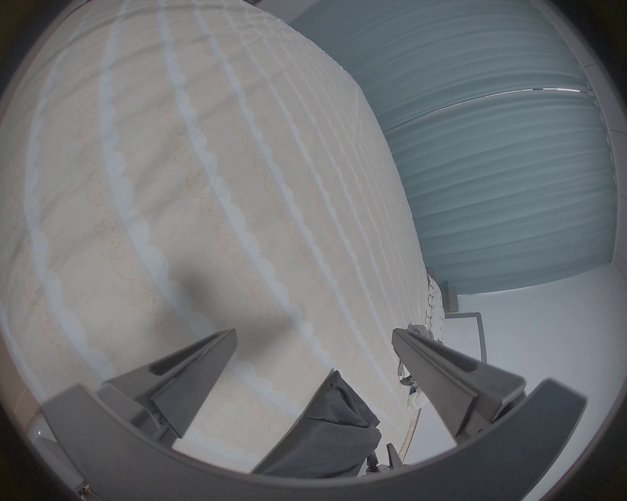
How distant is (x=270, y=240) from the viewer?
6.76 inches

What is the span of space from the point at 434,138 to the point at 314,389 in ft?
5.26

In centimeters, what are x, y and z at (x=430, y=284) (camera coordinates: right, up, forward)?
(92.9, -26.8, 116.7)

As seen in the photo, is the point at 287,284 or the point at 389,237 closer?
the point at 287,284

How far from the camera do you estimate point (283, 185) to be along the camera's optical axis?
0.20 meters

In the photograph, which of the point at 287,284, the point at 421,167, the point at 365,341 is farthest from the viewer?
the point at 421,167

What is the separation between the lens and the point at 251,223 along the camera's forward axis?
0.519 ft

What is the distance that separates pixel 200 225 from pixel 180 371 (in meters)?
0.11

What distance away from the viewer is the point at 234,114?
15.1 cm

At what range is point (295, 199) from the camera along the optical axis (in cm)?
20.7

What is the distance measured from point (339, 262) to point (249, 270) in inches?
5.86

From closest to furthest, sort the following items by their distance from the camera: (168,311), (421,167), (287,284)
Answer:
(168,311)
(287,284)
(421,167)

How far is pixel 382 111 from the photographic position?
3.513 feet

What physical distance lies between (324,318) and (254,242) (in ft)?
0.44

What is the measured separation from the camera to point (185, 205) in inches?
4.45

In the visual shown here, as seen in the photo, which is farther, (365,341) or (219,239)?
(365,341)

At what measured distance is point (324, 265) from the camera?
0.755 ft

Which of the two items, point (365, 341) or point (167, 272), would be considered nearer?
point (167, 272)

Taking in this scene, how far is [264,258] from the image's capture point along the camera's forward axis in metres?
0.16

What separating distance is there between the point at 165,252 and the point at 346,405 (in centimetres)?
26.9

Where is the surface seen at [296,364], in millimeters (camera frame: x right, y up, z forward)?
(-19, -127, 167)

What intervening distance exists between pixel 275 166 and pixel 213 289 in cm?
15.2

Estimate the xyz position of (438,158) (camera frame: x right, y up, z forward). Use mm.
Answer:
(979, 717, 1029)
